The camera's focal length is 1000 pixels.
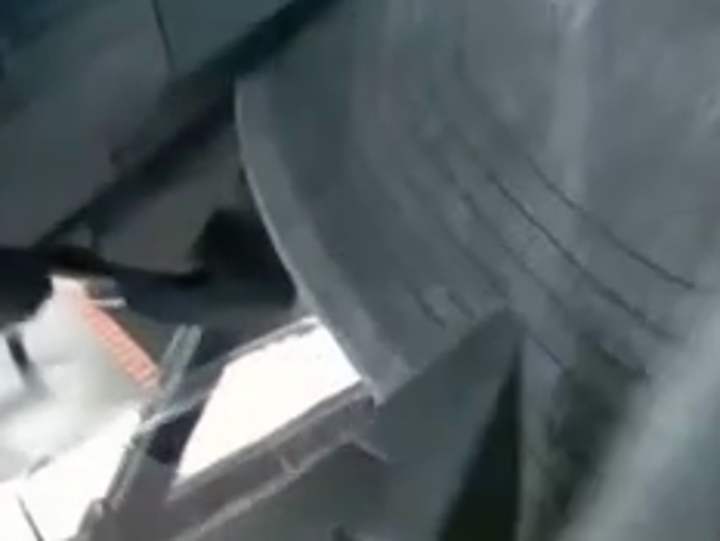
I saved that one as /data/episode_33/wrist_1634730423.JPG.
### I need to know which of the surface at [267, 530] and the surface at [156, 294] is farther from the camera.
the surface at [156, 294]

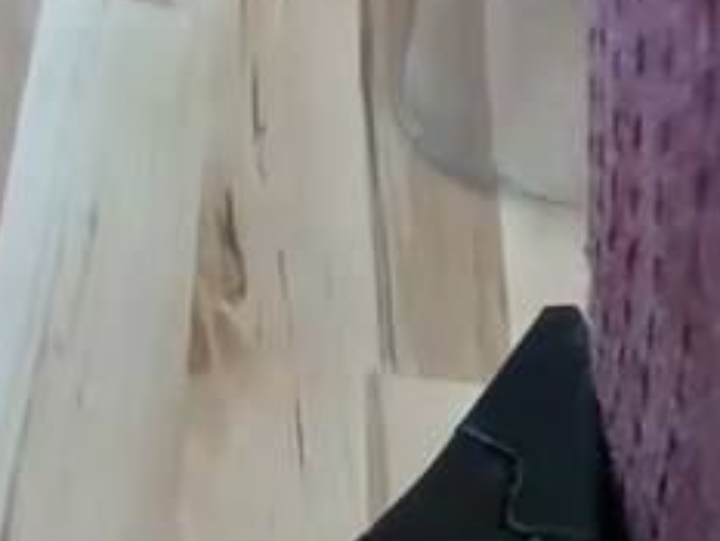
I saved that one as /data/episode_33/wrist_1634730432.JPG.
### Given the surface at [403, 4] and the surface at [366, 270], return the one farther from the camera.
the surface at [403, 4]

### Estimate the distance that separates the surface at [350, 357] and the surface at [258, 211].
4.6 cm

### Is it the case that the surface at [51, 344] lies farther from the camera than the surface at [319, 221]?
no

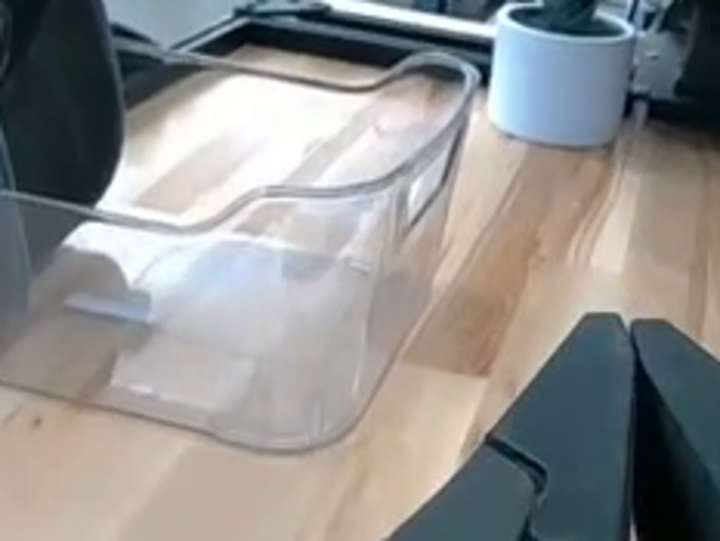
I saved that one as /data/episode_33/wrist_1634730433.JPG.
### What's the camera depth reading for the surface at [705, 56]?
67.1 cm

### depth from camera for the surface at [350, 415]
35.8 cm

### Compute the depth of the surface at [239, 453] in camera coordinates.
34.2 cm

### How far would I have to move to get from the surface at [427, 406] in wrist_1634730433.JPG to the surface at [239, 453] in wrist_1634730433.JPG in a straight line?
6.7 cm

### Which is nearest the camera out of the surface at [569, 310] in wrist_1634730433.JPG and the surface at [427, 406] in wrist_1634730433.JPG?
the surface at [427, 406] in wrist_1634730433.JPG

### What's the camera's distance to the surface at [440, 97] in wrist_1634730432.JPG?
31.3 cm

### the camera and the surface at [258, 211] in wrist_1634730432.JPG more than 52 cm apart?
no

